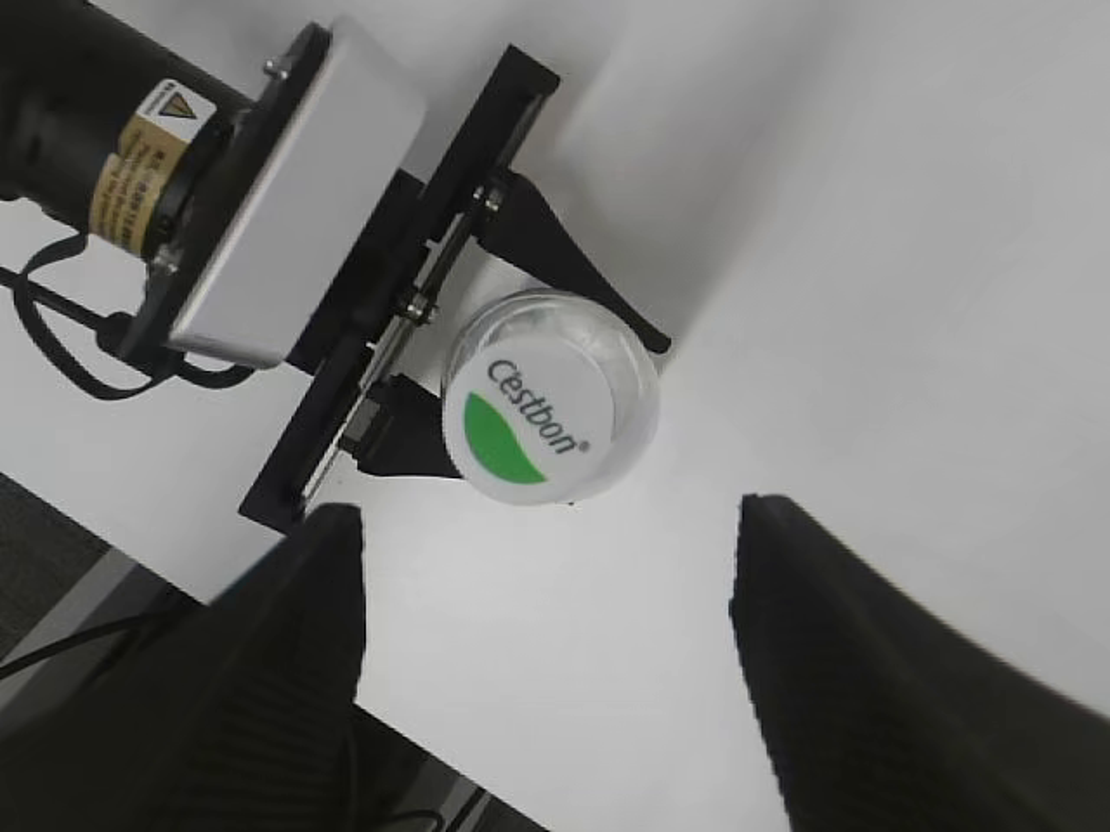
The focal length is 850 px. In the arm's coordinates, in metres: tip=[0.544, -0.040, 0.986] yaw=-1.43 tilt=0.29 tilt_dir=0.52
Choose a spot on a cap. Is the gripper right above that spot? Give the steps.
Cap: at (541, 422)
Where the gripper would land: (563, 511)
Gap right in the image ≈ -0.004 m
Gap up in the image ≈ 0.015 m
Image right, in the arm's axes = (cos(yaw), sin(yaw)) = (cos(-1.43), sin(-1.43)) = (0.140, -0.990)
Image up, in the arm's axes = (-sin(yaw), cos(yaw)) = (0.990, 0.140)
Move = gap right × image right + gap up × image up = -0.004 × (0.140, -0.990) + 0.015 × (0.990, 0.140) = (0.014, 0.006) m
Goal = tip + move = (0.544, -0.040) + (0.014, 0.006) = (0.558, -0.034) m
Distance to move = √(0.014² + 0.006²) = 0.015 m
Lined up (within 0.02 m)? 0.015 < 0.02, so yes
